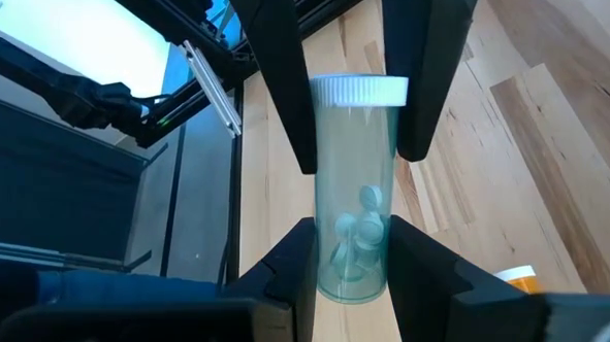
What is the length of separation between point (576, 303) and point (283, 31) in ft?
0.228

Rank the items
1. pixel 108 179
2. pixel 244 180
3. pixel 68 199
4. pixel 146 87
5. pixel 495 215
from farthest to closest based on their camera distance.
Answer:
pixel 146 87 > pixel 108 179 > pixel 68 199 > pixel 244 180 > pixel 495 215

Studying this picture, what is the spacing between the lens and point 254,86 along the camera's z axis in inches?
20.86

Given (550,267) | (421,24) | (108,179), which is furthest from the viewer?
(108,179)

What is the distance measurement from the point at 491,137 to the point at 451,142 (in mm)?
33

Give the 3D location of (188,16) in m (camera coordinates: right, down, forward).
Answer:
(-0.161, -0.214, 0.471)

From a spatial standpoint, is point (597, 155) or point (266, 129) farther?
point (266, 129)

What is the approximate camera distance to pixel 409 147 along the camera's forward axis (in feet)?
0.307

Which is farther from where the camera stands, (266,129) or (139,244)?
(139,244)

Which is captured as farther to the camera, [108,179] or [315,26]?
[108,179]

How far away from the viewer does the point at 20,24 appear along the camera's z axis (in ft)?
7.340

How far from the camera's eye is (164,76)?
10.035 feet

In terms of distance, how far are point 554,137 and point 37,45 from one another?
2.926 metres

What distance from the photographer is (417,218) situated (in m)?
0.286

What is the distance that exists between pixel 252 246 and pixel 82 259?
6.856 ft

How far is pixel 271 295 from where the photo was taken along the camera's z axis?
0.061 m

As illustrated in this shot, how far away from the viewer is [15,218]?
1856mm

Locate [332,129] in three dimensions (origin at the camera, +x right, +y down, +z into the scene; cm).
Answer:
(0.7, -1.1, 8.5)

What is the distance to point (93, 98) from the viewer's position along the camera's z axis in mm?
579

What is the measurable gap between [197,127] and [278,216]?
2.071m

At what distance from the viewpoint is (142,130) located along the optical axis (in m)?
0.655

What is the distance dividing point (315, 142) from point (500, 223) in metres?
0.216

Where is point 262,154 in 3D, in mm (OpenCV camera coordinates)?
(-56, -23, 453)
